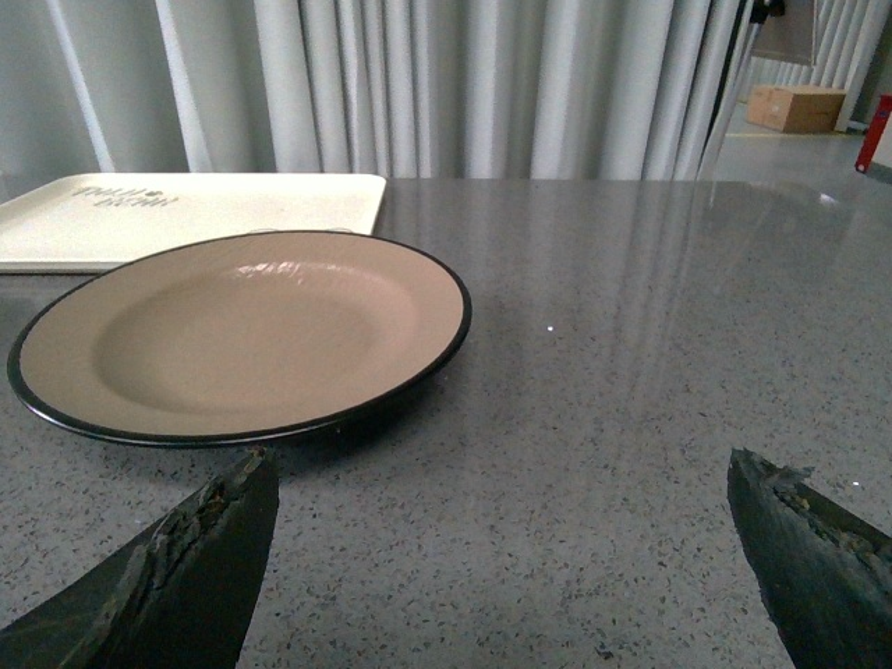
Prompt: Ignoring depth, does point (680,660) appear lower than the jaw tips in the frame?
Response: Yes.

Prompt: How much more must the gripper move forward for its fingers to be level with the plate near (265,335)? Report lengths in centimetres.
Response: 20.7cm in the pointing direction.

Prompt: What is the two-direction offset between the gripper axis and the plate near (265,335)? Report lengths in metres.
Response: It's 0.115m to the left and 0.090m down in the gripper's frame.

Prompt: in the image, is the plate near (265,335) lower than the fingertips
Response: No.

